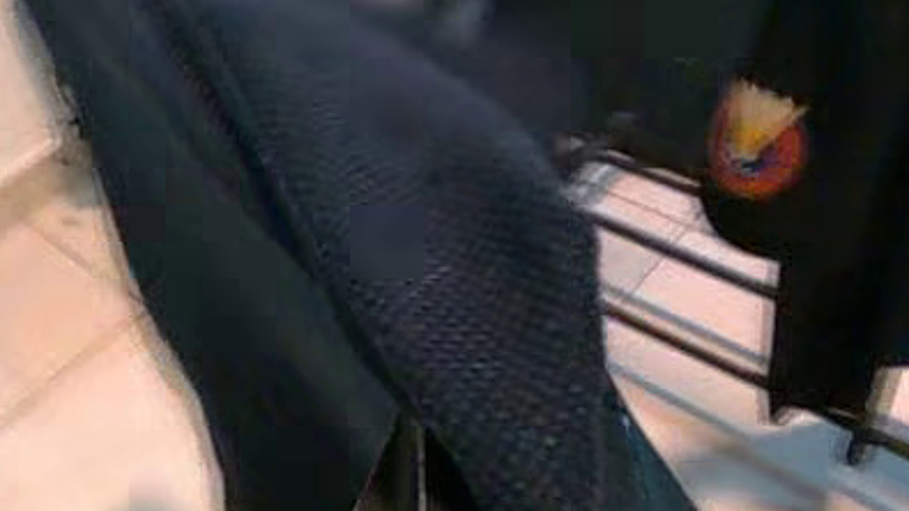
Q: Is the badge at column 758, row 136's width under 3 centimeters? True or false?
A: False
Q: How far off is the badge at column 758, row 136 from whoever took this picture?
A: 21.8 inches
